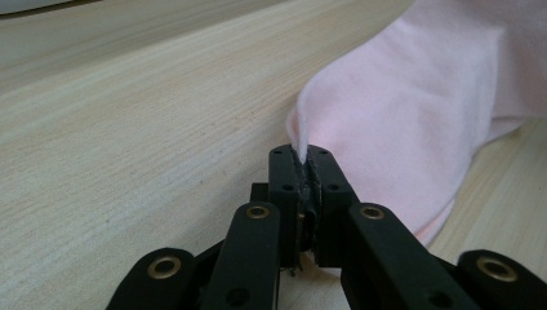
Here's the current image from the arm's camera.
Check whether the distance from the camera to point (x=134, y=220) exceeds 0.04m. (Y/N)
Y.
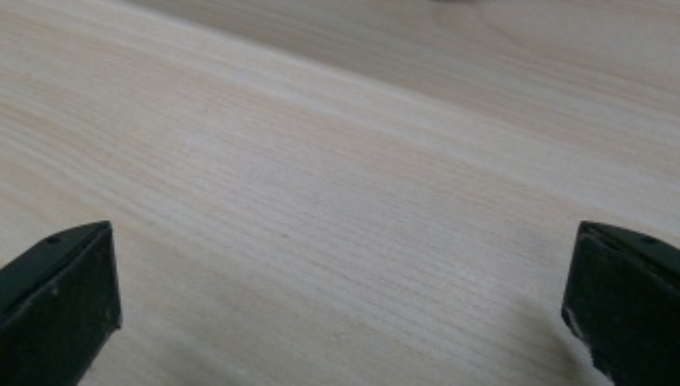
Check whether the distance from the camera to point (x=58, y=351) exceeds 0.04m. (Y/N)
Y.
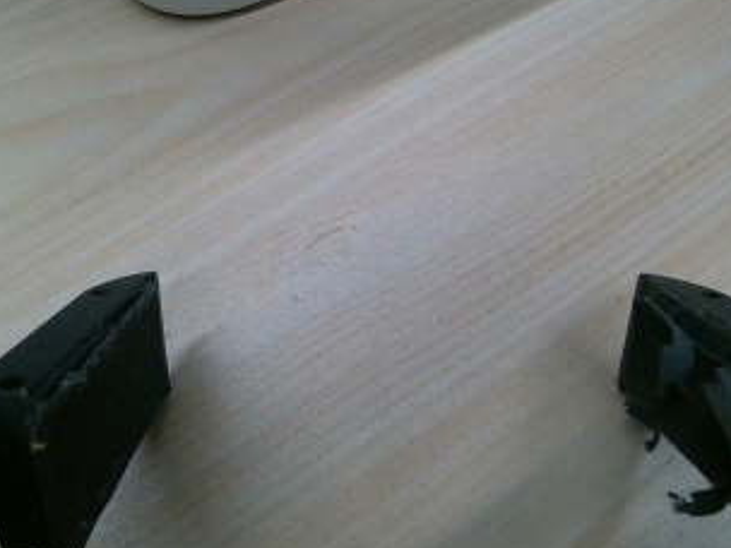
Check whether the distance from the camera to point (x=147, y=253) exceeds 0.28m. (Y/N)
N.
